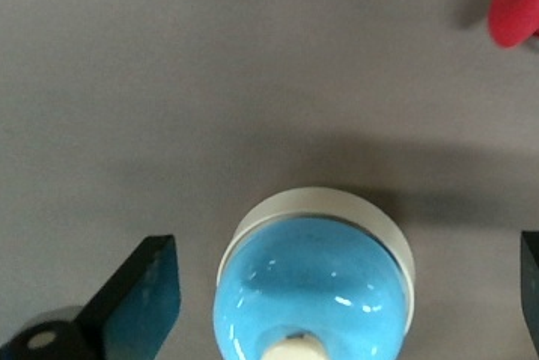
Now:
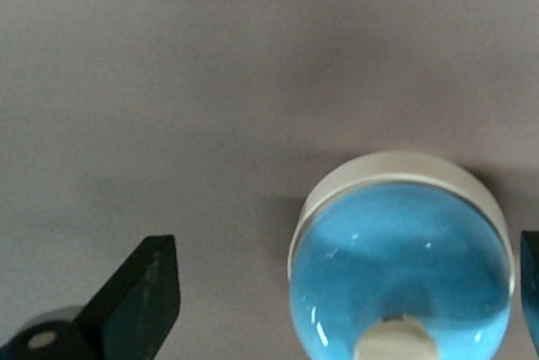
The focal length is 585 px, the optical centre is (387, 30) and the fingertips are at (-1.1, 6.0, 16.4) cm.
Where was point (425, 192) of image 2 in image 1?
[335, 225]
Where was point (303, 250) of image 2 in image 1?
[228, 271]
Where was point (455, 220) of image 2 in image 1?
[358, 252]
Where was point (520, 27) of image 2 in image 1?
[423, 75]
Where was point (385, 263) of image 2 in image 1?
[295, 287]
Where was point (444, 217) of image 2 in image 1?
[349, 249]
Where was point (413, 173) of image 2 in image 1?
[326, 209]
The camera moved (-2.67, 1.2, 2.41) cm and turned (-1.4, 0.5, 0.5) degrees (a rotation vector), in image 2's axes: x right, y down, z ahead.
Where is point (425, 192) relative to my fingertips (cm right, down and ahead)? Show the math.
Same point in image 1: (335, 225)
Lens distortion: small
Corrected for the turn = (335, 225) rotated by (1.4, -0.5, -0.5) degrees = (332, 210)
Disparity in x = 332 − 425 = -93 px
Pixels from centre = 332 − 387 = -55 px
Depth = (focal length × move right − pixels from centre × move ahead) ÷ disparity = (585 × (-2.67) − (-55) × 2.41) ÷ (-93) = (-1561.95 − (-132.55)) ÷ (-93) = -1429.4 ÷ (-93) = 15.4 cm
Right of the camera = (x − centre x) × depth ÷ focal length = (425 − 387) × 15.4 ÷ 585 = 1.0 cm
Down from the camera = (y − centre y) × depth ÷ focal length = (192 − 30) × 15.4 ÷ 585 = 4.3 cm
Offset = (right, down, depth) − fingertips = (1.0, 4.3, 15.4) − (-1.1, 6.0, 16.4) = (2.1, -1.7, -1.0) cm
Between the fingers? maybe
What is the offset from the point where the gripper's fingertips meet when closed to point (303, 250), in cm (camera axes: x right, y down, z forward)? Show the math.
Same point in image 1: (228, 271)
Lens distortion: small
Corrected for the turn = (228, 271) rotated by (1.4, -0.5, -0.5) degrees = (226, 256)
Disparity in x = 226 − 303 = -77 px
Pixels from centre = 226 − 387 = -161 px
Depth = (focal length × move right − pixels from centre × move ahead) ÷ disparity = (585 × (-2.67) − (-161) × 2.41) ÷ (-77) = (-1561.95 − (-388.01)) ÷ (-77) = -1173.94 ÷ (-77) = 15.2 cm
Right of the camera = (x − centre x) × depth ÷ focal length = (303 − 387) × 15.2 ÷ 585 = -2.2 cm
Down from the camera = (y − centre y) × depth ÷ focal length = (250 − 30) × 15.2 ÷ 585 = 5.7 cm
Offset = (right, down, depth) − fingertips = (-2.2, 5.7, 15.2) − (-1.1, 6.0, 16.4) = (-1.1, -0.3, -1.2) cm
Between the fingers? yes
